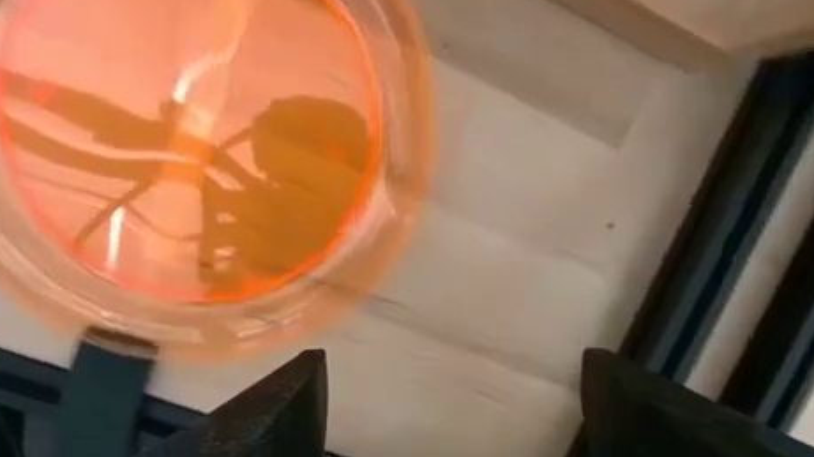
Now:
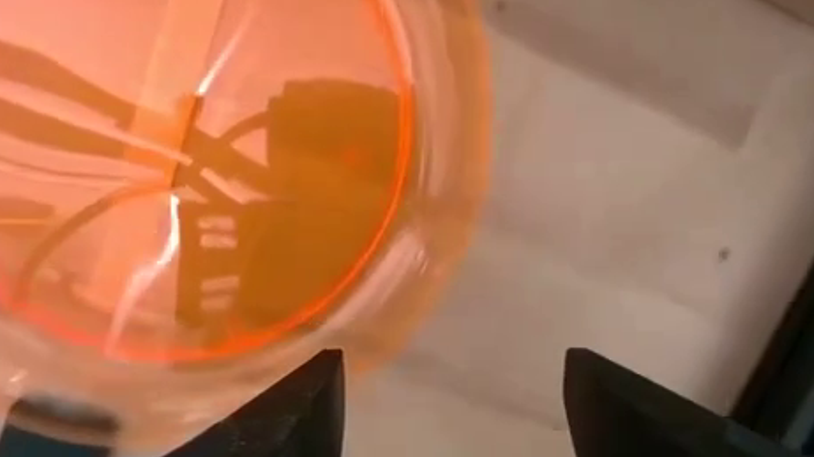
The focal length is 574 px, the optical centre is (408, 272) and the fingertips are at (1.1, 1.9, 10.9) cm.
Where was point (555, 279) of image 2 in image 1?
[490, 246]
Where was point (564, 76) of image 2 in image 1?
[492, 96]
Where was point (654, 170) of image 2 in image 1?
[559, 166]
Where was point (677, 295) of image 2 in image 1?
[578, 257]
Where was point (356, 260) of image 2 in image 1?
[334, 230]
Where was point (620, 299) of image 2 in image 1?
[539, 261]
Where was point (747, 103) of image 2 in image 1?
[626, 117]
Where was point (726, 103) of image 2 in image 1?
[610, 116]
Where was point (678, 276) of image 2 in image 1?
[579, 243]
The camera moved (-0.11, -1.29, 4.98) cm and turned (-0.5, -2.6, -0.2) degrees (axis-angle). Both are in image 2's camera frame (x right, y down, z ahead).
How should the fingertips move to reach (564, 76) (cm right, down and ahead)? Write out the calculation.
Same point in image 1: (492, 96)
Lens distortion: small
With the camera's turn undone = (492, 96) rotated by (0.5, 2.6, 0.2) degrees = (520, 89)
Parallax in x = 520 - 564 = -44 px
Pixels from centre = 520 - 408 = 112 px
Depth = (focal length * move right - pixels from centre * move ahead) / parallax = (574 * (-0.11) - 112 * 4.98) / (-44) = (-63.14 - 557.76) / (-44) = -620.9 / (-44) = 14.1 cm
Right of the camera = (x - centre x) * depth / focal length = (564 - 408) * 14.1 / 574 = 3.8 cm
Down from the camera = (y - centre y) * depth / focal length = (76 - 272) * 14.1 / 574 = -4.8 cm
From the fingertips = (right, down, depth) - fingertips = (3.8, -4.8, 14.1) - (1.1, 1.9, 10.9) = (2.7, -6.7, 3.2) cm
Between the fingers? no
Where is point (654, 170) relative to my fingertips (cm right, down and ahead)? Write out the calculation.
Same point in image 1: (559, 166)
Lens distortion: small
With the camera's turn undone = (559, 166) rotated by (0.5, 2.6, 0.2) degrees = (588, 160)
Parallax in x = 588 - 654 = -66 px
Pixels from centre = 588 - 408 = 180 px
Depth = (focal length * move right - pixels from centre * move ahead) / parallax = (574 * (-0.11) - 180 * 4.98) / (-66) = (-63.14 - 896.4) / (-66) = -959.54 / (-66) = 14.5 cm
Right of the camera = (x - centre x) * depth / focal length = (654 - 408) * 14.5 / 574 = 6.2 cm
Down from the camera = (y - centre y) * depth / focal length = (170 - 272) * 14.5 / 574 = -2.6 cm
From the fingertips = (right, down, depth) - fingertips = (6.2, -2.6, 14.5) - (1.1, 1.9, 10.9) = (5.1, -4.5, 3.6) cm
Between the fingers? no
